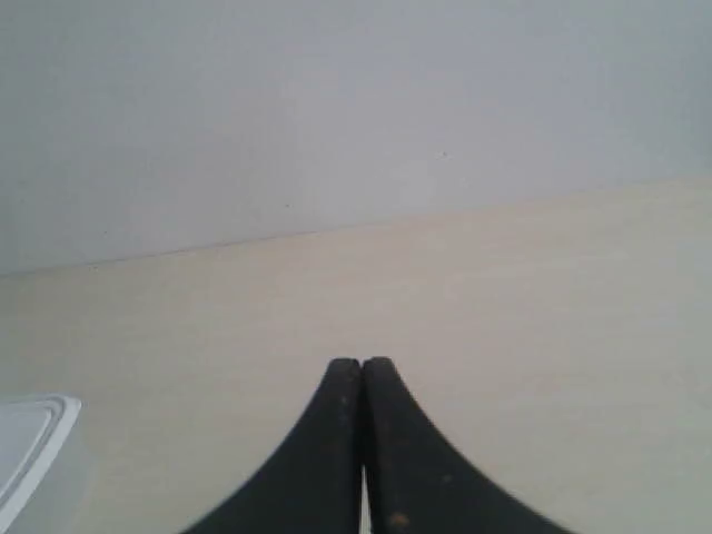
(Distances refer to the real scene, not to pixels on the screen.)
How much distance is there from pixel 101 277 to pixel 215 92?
0.28 meters

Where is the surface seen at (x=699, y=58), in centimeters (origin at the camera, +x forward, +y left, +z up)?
(62.2, -38.7, 21.0)

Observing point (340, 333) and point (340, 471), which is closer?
point (340, 471)

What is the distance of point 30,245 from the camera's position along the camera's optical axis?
719 millimetres

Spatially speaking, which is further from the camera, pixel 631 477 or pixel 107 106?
pixel 107 106

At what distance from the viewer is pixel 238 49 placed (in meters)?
0.61

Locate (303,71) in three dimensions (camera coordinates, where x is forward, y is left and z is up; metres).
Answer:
(0.621, 0.058, 0.196)

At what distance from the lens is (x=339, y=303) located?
562mm

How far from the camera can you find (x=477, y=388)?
0.42 meters

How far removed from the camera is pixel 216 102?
636mm

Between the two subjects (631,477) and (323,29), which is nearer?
(631,477)

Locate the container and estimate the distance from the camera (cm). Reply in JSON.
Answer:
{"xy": [33, 451], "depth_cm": 34.7}

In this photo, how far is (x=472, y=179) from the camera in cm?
69.3

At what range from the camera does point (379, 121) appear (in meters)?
0.65

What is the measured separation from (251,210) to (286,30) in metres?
0.23

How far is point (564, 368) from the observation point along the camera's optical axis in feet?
1.41

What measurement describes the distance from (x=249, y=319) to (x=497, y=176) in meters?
0.36
